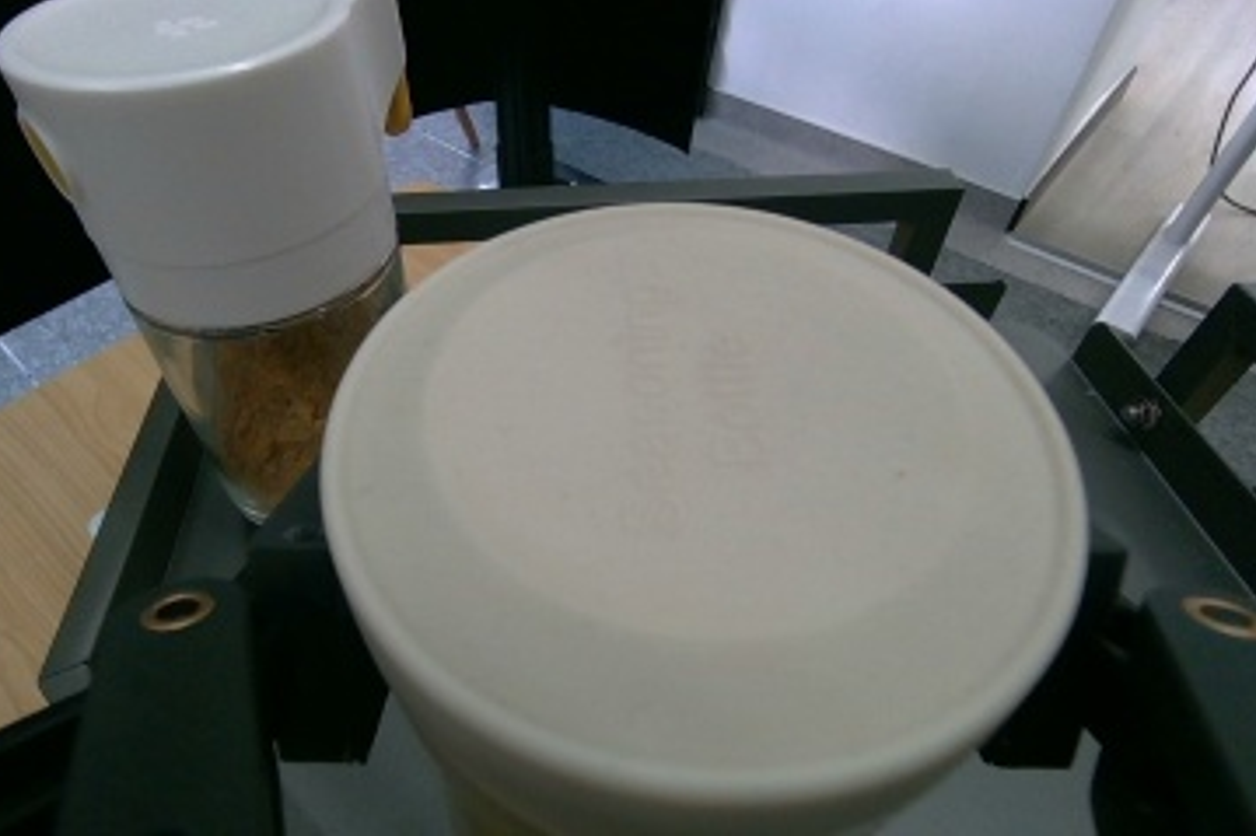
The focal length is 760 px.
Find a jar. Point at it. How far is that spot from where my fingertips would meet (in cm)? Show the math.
Where the fingertips would meet: pixel (637, 461), depth: about 11.2 cm
Jar: pixel (701, 522), depth: about 6.7 cm
Ahead = object depth - fingertip depth = 6.7 - 11.2 = -4.5 cm
Right of the fingertips: about 0.2 cm
Down from the fingertips: about 0.3 cm
Total distance = sqrt(ahead^2 + right^2 + down^2) = sqrt((-4.5)^2 + 0.2^2 + 0.3^2) = 4.5 cm
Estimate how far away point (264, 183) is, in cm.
11.7
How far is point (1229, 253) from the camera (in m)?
1.547
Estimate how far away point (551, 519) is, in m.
0.067
